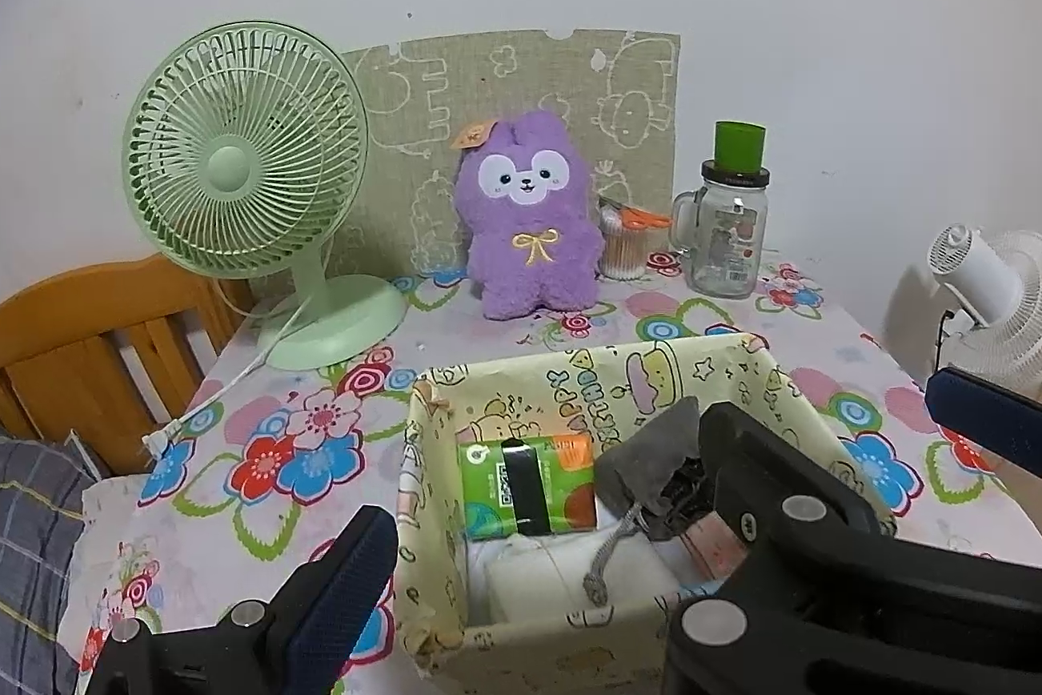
**Does sliding the purple plush toy across to the fabric box at (606, 391) bring it closer to the camera or take it farther from the camera?**
Closer

**Can you tell me if the purple plush toy is too wide for a gripper that opens to 21 centimeters? Reply YES or NO.**
NO

**In the displayed image, does the fabric box at (606, 391) lie down or up relative to the purple plush toy?**
Down

